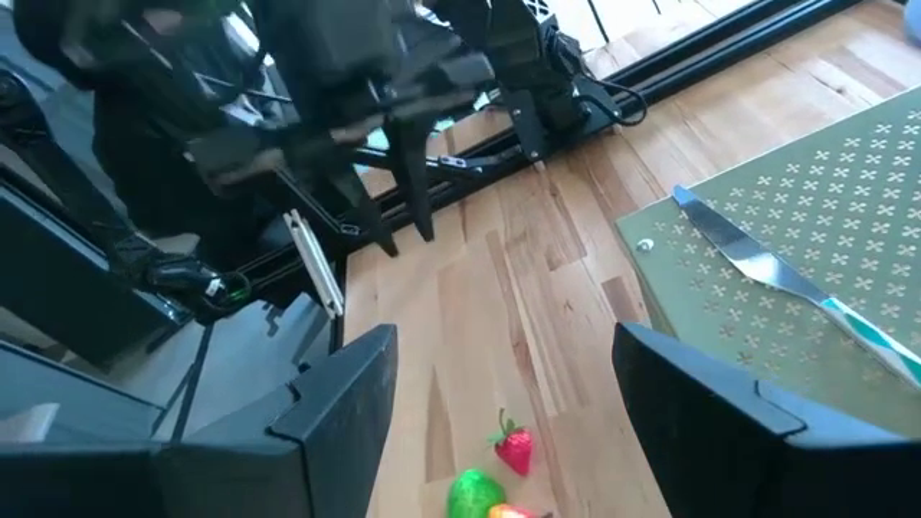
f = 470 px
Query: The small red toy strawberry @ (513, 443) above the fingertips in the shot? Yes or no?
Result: no
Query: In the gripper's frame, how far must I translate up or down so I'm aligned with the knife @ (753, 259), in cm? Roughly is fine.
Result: 3 cm down
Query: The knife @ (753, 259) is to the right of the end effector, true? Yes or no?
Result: yes
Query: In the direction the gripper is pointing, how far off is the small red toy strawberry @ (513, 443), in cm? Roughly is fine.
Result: 20 cm
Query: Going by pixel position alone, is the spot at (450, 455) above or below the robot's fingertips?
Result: below
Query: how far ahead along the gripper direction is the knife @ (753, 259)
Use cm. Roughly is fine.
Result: 13 cm
